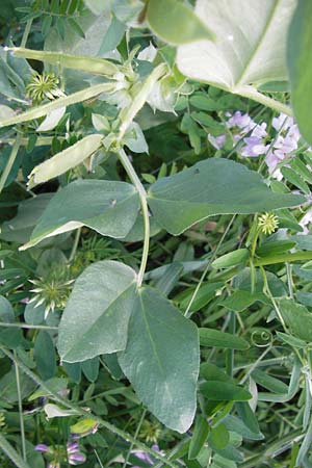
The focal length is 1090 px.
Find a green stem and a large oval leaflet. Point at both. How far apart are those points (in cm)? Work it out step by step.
Green stem: at (144, 211), depth ≈ 34.9 cm
Large oval leaflet: at (212, 193), depth ≈ 33.6 cm
Difference in the image plane ≈ 2.2 cm
Depth difference = 34.9 - 33.6 = 1.3 cm
Total distance = √(difference in the image plane² + depth difference²) = √(2.2² + 1.3²) = 2.6 cm
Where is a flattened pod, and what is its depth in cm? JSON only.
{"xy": [65, 160], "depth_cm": 31.1}
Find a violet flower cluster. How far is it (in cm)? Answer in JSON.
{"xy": [261, 139], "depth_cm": 44.1}
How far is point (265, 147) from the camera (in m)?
0.432
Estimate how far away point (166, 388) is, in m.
0.333
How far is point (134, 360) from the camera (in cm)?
34.4
